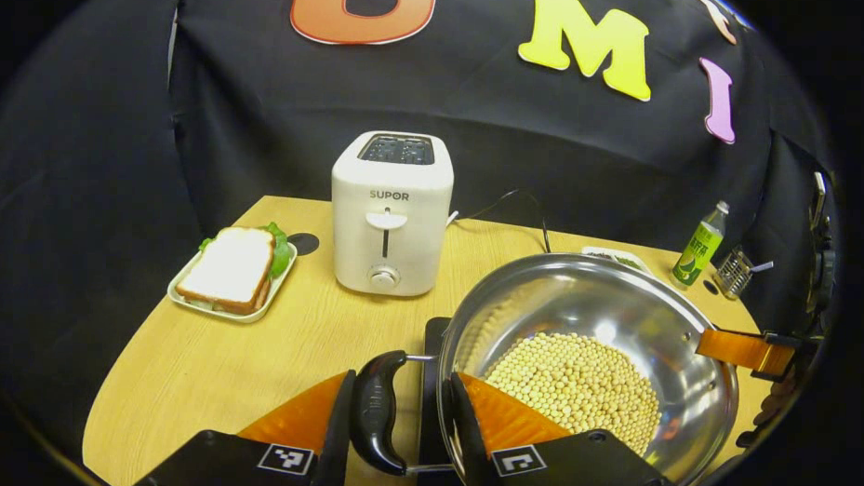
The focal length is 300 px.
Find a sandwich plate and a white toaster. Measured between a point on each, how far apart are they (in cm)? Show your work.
Sandwich plate: at (276, 282), depth ≈ 32.5 cm
White toaster: at (392, 170), depth ≈ 26.4 cm
Offset across the image ≈ 19.0 cm
Depth offset = 32.5 - 26.4 = 6.1 cm
Straight-line distance = sqrt(offset across the image^2 + depth offset^2) = sqrt(19.0^2 + 6.1^2) = 20.0 cm
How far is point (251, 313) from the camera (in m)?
0.274
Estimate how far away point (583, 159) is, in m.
0.527
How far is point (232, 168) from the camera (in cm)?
52.7
